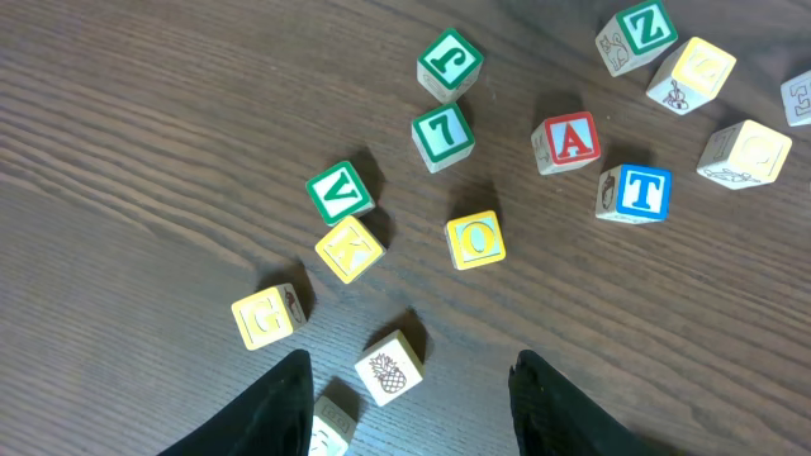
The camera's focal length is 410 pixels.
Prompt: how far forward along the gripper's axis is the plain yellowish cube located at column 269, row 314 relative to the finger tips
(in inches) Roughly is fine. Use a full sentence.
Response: The fingertips would draw even with the plain yellowish cube located at column 269, row 314 after a forward move of 5 in.

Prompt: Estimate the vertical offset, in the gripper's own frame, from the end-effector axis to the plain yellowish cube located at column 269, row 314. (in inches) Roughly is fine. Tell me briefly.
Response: Move 3 in down.

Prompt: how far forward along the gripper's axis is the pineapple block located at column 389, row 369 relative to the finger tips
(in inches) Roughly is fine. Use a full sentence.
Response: The fingertips would draw even with the pineapple block located at column 389, row 369 after a forward move of 4 in.

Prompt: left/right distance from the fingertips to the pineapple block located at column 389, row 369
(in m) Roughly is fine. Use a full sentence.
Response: To line the gripper up with the pineapple block located at column 389, row 369, it needs to move 0.01 m to the left.

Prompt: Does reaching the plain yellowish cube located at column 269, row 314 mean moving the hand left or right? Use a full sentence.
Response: With the gripper as reference, the plain yellowish cube located at column 269, row 314 sits to the left.

